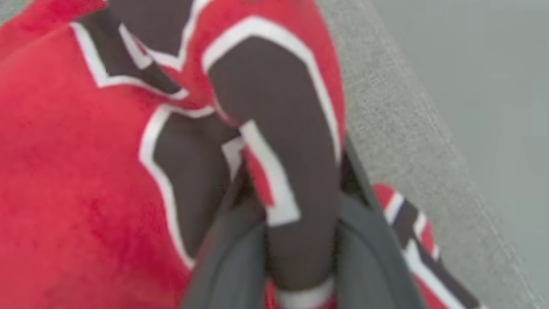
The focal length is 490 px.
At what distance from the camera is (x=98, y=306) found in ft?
0.487

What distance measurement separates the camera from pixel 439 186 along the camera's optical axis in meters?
0.193

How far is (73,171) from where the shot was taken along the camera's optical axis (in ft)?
0.490

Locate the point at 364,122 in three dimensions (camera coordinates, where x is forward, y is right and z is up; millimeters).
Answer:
(195, 37, 13)

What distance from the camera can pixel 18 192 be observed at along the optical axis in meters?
0.151

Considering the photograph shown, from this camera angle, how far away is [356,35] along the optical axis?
20.7 centimetres

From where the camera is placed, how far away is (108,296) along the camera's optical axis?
0.485 ft

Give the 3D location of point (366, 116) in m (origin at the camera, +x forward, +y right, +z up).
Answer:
(0.196, 0.038, 0.016)

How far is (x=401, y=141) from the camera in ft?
0.643

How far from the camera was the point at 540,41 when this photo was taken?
613 millimetres

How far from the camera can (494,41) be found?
1.996ft

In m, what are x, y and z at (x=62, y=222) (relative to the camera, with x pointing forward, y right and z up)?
(0.151, -0.064, -0.020)
